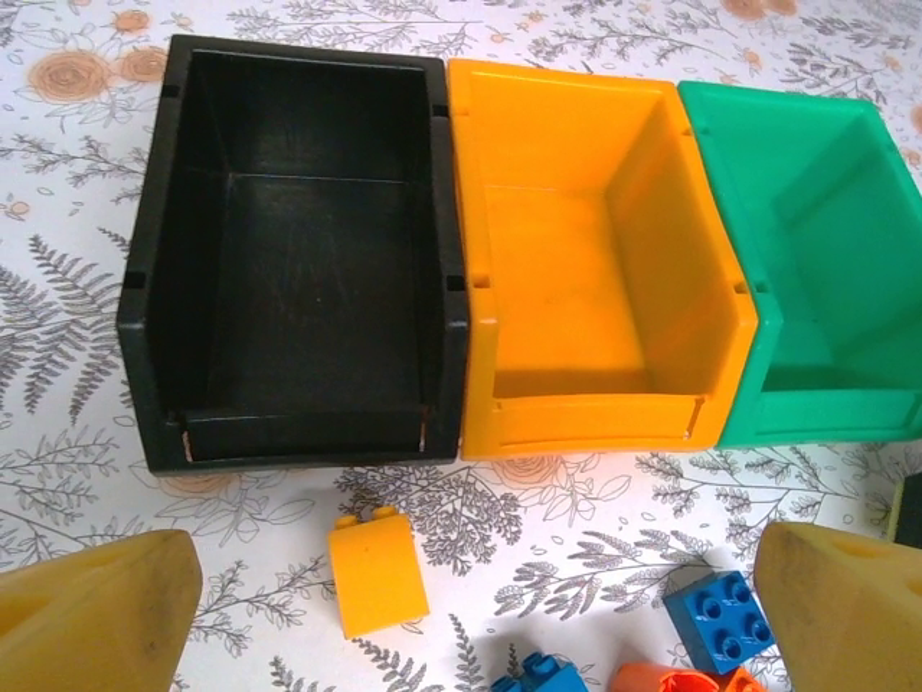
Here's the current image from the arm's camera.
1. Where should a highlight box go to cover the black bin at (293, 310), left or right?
left
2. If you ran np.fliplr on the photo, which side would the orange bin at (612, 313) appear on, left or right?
left
